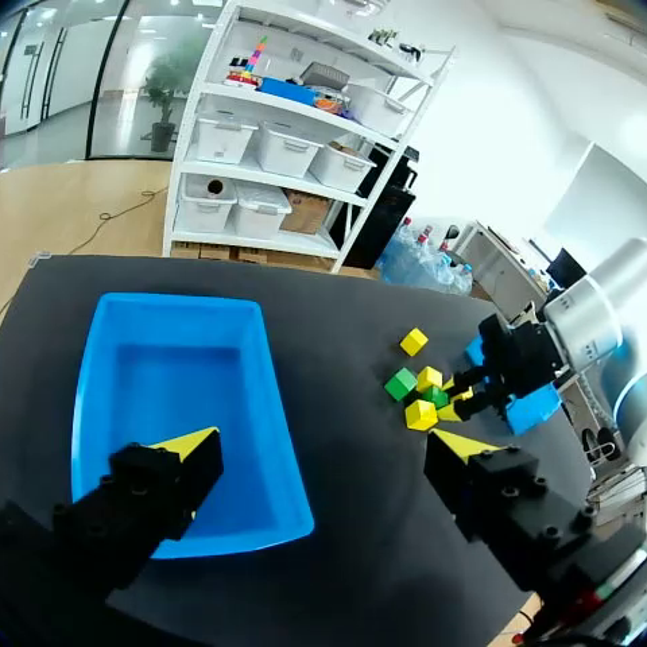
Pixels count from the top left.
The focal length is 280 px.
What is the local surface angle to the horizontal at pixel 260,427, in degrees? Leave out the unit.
83
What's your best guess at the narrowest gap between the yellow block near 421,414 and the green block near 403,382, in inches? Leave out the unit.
0.6
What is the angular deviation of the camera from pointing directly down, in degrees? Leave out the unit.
50
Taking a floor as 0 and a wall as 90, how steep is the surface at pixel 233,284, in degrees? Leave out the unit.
0
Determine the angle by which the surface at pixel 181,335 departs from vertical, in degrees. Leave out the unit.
4
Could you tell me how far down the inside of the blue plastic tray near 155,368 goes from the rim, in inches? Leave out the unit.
2.7
